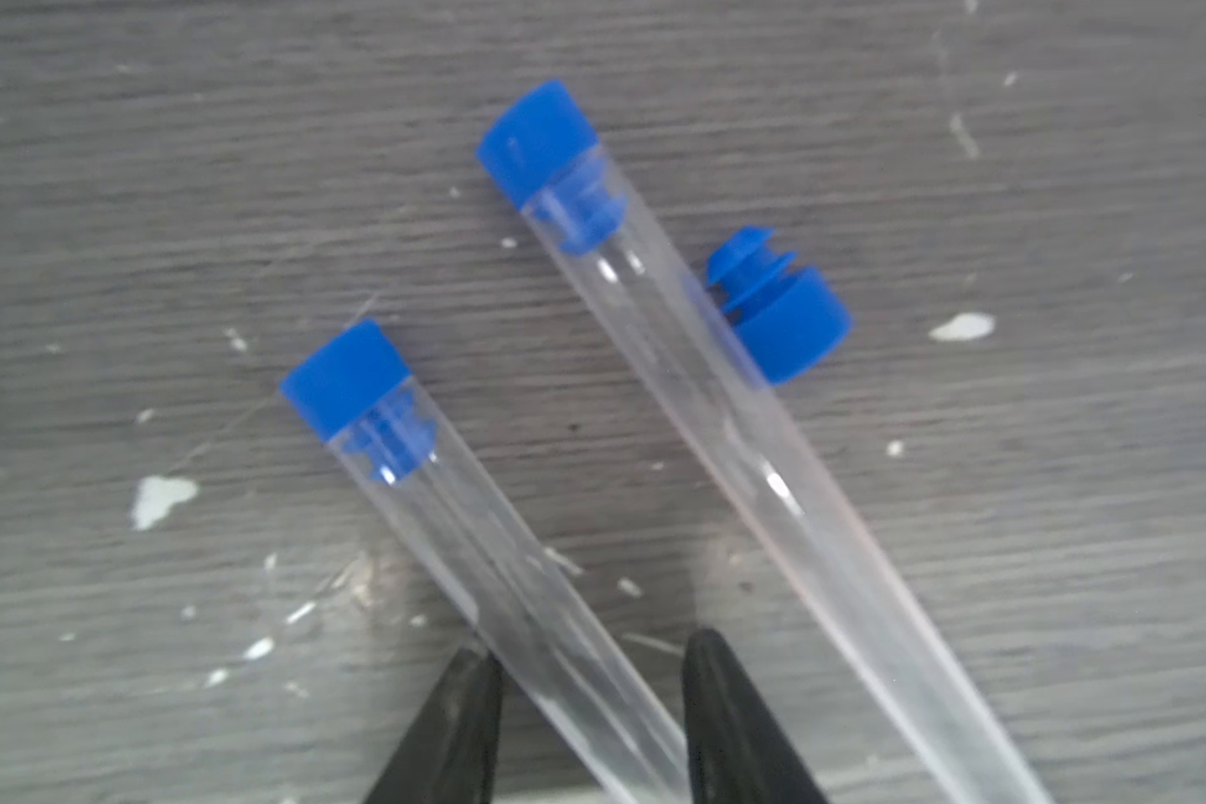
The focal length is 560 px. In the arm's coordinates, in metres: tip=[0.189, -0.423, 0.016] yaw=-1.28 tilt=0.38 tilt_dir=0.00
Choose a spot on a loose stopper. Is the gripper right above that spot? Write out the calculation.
Loose stopper: at (784, 314)
Going straight down, the gripper lands at: (577, 668)
Error right in the picture: about 0.029 m
Error up in the picture: about 0.056 m
Picture right, in the arm's axes = (cos(yaw), sin(yaw)) = (cos(-1.28), sin(-1.28)) = (0.287, -0.958)
Picture up, in the arm's axes = (-sin(yaw), cos(yaw)) = (0.958, 0.287)
Move = error right * picture right + error up * picture up = 0.029 * (0.287, -0.958) + 0.056 * (0.958, 0.287) = (0.062, -0.012) m
Target = tip + move = (0.189, -0.423) + (0.062, -0.012) = (0.251, -0.435) m
Distance to move = sqrt(0.062^2 + (-0.012)^2) = 0.063 m
Lined up (within 0.02 m)? 0.063 >= 0.02, so no
